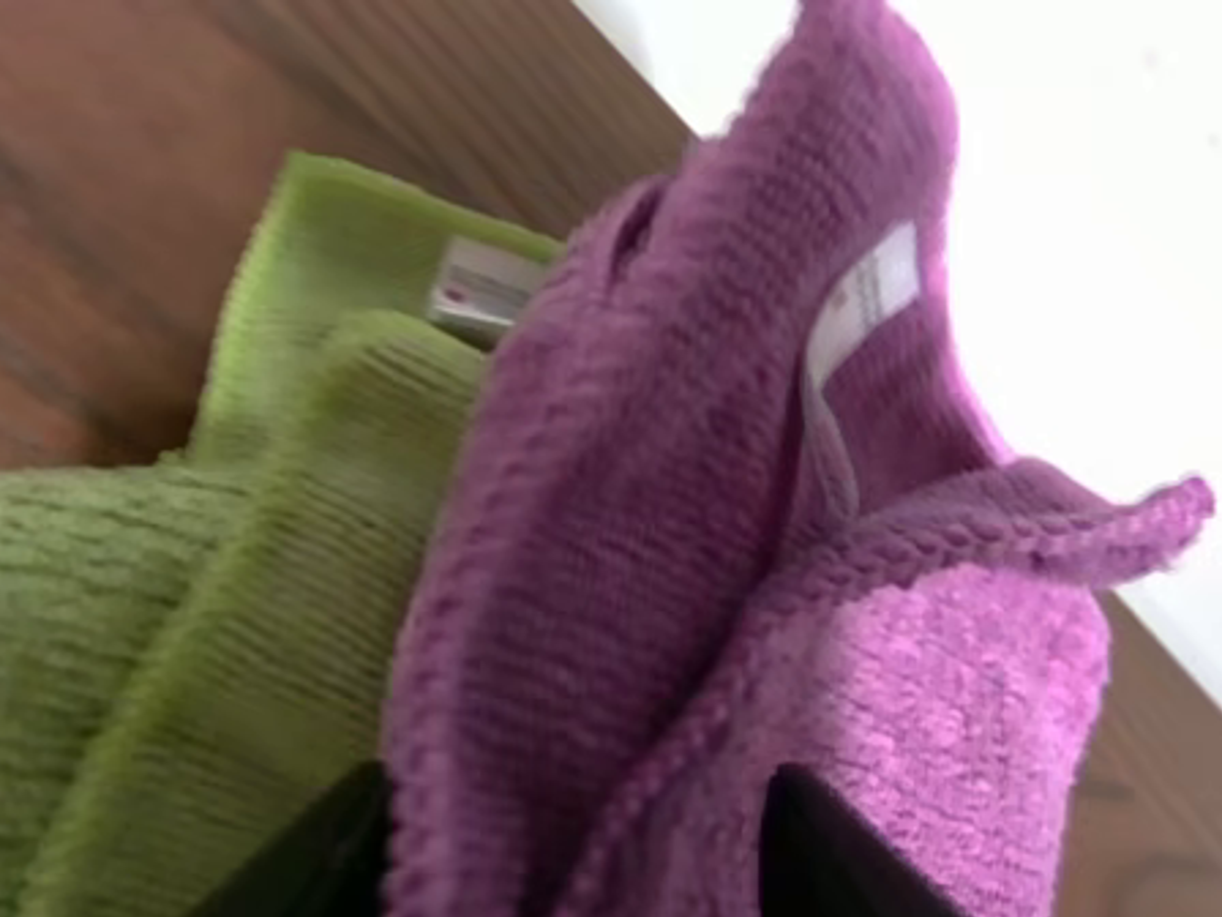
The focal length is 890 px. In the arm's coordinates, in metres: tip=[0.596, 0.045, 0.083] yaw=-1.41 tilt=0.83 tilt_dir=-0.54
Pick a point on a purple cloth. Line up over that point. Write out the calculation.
Purple cloth: at (691, 626)
Where the gripper would land: (565, 806)
Error right in the picture ≈ 0.017 m
Error up in the picture ≈ 0.019 m
Picture right, in the arm's axes = (cos(yaw), sin(yaw)) = (cos(-1.41), sin(-1.41)) = (0.160, -0.987)
Picture up, in the arm's axes = (-sin(yaw), cos(yaw)) = (0.987, 0.160)
Move = error right × picture right + error up × picture up = 0.017 × (0.160, -0.987) + 0.019 × (0.987, 0.160) = (0.021, -0.014) m
Goal = tip + move = (0.596, 0.045) + (0.021, -0.014) = (0.617, 0.031) m
Distance to move = √(0.021² + (-0.014)²) = 0.025 m
Lined up before the move (within 0.02 m)? 0.025 ≥ 0.02, so no
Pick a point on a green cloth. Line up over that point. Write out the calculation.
Green cloth: at (121, 683)
Where the gripper would land: (565, 806)
Error right in the picture ≈ -0.038 m
Error up in the picture ≈ 0.012 m
Picture right, in the arm's axes = (cos(yaw), sin(yaw)) = (cos(-1.41), sin(-1.41)) = (0.160, -0.987)
Picture up, in the arm's axes = (-sin(yaw), cos(yaw)) = (0.987, 0.160)
Move = error right × picture right + error up × picture up = -0.038 × (0.160, -0.987) + 0.012 × (0.987, 0.160) = (0.006, 0.039) m
Goal = tip + move = (0.596, 0.045) + (0.006, 0.039) = (0.602, 0.084) m
Distance to move = √(0.006² + 0.039²) = 0.039 m
Lined up before the move (within 0.02 m)? 0.039 ≥ 0.02, so no
